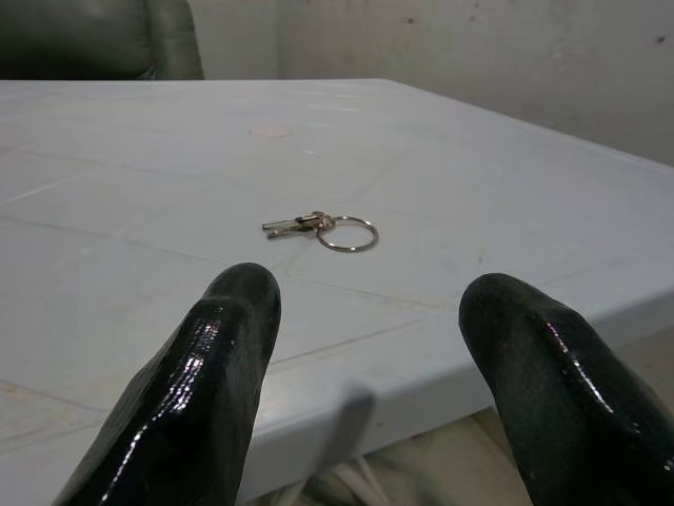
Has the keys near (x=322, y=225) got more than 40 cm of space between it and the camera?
Nope
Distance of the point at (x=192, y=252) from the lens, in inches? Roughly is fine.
The depth is 10 in.
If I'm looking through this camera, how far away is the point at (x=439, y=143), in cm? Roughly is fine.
The camera is 51 cm from the point at (x=439, y=143).
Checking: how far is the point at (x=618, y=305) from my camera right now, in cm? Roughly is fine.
That's 24 cm.
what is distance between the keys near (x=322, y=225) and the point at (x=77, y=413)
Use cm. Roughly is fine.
18 cm
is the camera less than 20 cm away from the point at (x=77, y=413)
Yep
